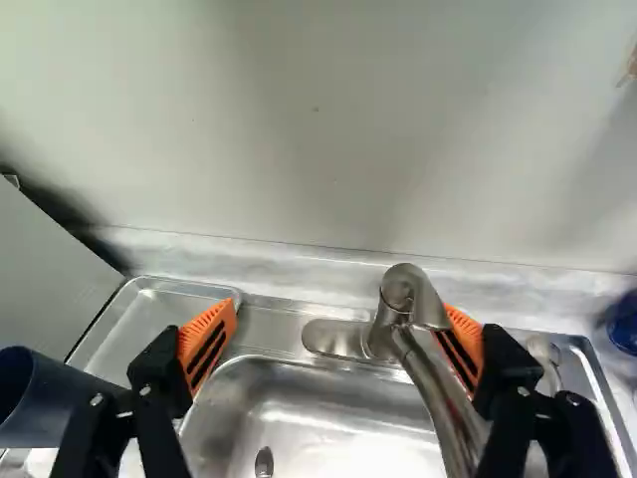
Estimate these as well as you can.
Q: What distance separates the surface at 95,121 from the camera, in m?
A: The surface at 95,121 is at a depth of 0.270 meters.
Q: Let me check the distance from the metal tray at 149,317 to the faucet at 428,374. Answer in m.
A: The actual distance between the metal tray at 149,317 and the faucet at 428,374 is close to 0.475 meters.
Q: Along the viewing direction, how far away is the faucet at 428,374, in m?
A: Seen from the camera, the faucet at 428,374 lies at a depth of 0.184 meters.
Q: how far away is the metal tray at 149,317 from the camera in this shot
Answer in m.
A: The range from the camera to the metal tray at 149,317 is 0.432 meters.
